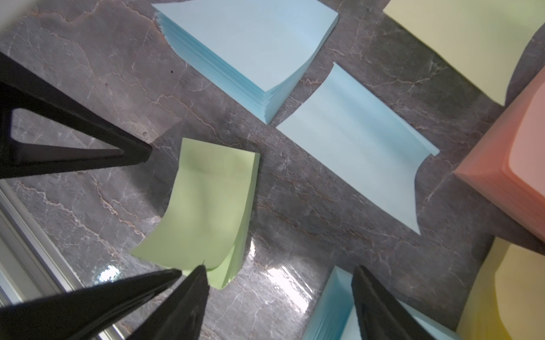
distance to the spot at pixel (50,66) minus distance to the spot at pixel (355,334) (centimetres): 6
depth reading for the spot at pixel (295,219) (centimetres): 13
further back: the spot at pixel (343,139) or the spot at pixel (181,304): spot at pixel (343,139)
